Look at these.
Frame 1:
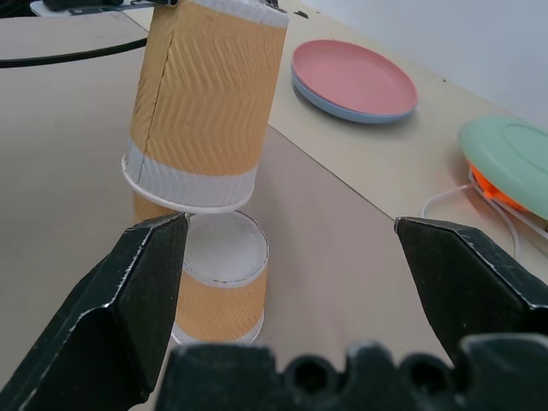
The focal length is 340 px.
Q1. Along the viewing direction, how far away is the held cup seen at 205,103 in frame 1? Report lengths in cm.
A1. 13.7

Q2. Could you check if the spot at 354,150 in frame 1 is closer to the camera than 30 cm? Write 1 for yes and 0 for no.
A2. 0

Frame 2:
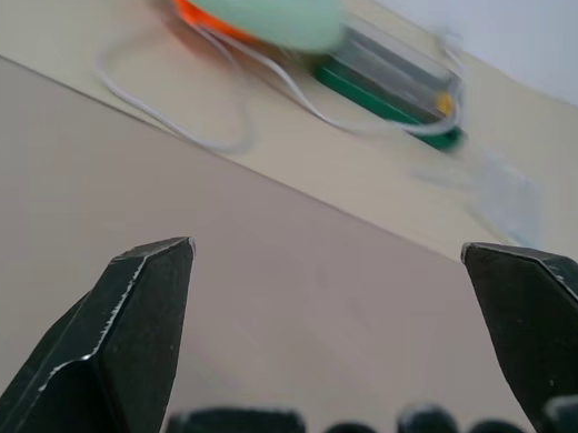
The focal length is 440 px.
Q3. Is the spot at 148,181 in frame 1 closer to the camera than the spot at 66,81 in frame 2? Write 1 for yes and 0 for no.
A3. 1

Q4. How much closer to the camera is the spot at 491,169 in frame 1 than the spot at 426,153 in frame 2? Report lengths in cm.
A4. 6.3

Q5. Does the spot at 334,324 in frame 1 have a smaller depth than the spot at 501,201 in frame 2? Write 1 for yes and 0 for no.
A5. 1

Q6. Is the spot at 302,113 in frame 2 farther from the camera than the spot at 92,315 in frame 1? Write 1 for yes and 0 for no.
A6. 1

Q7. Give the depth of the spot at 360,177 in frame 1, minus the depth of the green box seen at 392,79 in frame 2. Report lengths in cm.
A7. -6.0

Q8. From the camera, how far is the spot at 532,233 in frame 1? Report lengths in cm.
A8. 36.7

